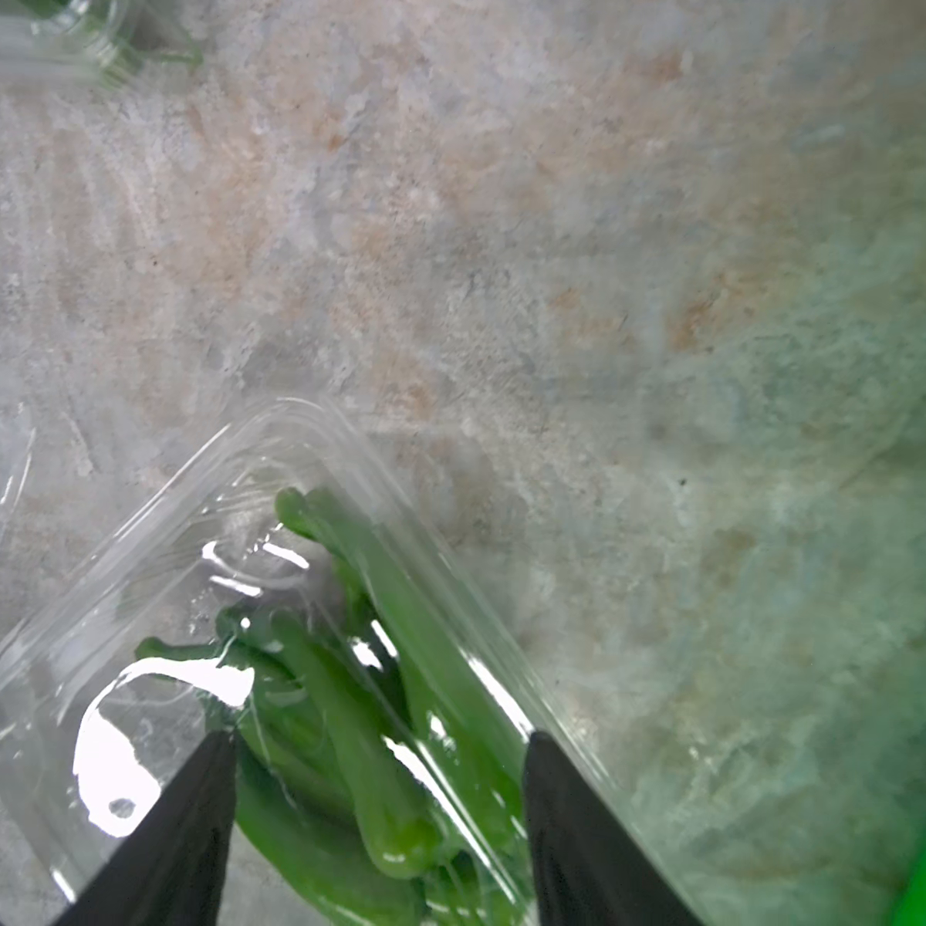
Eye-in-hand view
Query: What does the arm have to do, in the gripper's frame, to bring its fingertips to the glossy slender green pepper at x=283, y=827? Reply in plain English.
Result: The displacement from the fingertips to the glossy slender green pepper at x=283, y=827 in the end-effector frame is 3.2 cm to the left, 6.5 cm down and 2.6 cm forward.
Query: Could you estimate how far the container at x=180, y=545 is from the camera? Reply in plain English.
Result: The distance from the camera to the container at x=180, y=545 comes out to 19.7 cm.
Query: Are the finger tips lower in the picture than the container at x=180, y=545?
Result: Yes.
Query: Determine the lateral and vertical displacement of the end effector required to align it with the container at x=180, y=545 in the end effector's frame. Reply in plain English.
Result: The alignment correction needed for the container at x=180, y=545 in gripper coordinates is 8.2 cm to the left and 2.6 cm down.
